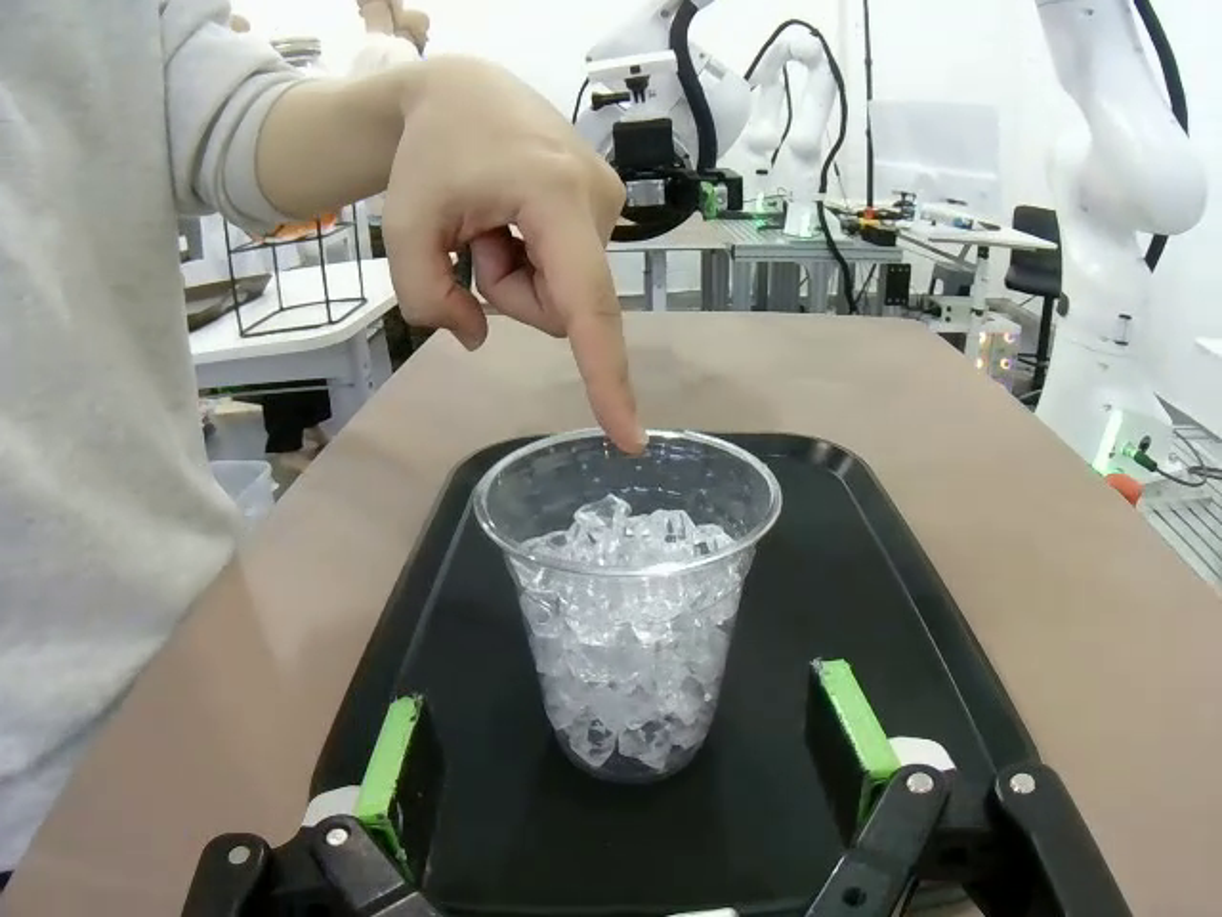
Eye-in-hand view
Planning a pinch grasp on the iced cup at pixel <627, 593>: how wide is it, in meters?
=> Approximately 0.074 m
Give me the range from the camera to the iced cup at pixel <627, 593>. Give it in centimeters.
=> Approximately 18.5 cm
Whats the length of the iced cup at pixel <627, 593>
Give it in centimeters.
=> Approximately 10.5 cm
